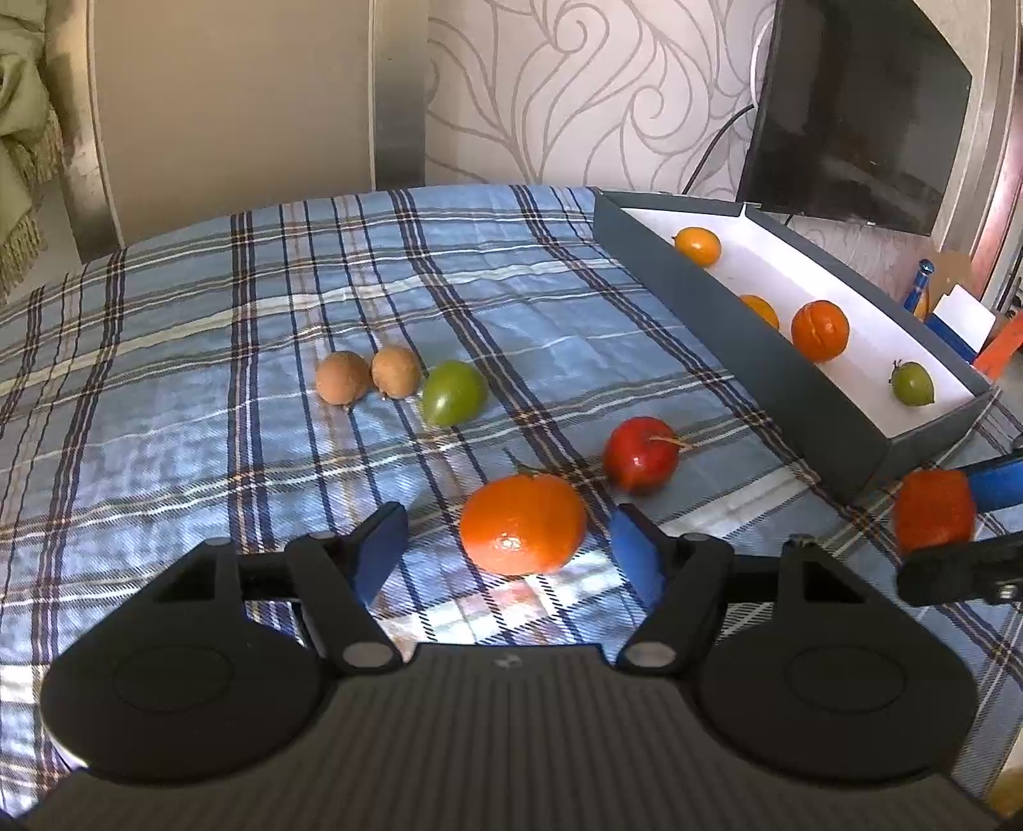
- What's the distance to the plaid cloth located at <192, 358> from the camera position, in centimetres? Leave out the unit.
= 22.6
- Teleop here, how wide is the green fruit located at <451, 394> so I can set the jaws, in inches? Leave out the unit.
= 1.2
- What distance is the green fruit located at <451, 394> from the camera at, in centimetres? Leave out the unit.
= 19.6
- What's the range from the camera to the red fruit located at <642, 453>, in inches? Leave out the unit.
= 6.7
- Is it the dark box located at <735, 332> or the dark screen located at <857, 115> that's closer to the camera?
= dark box
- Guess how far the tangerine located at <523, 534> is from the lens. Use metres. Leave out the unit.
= 0.133
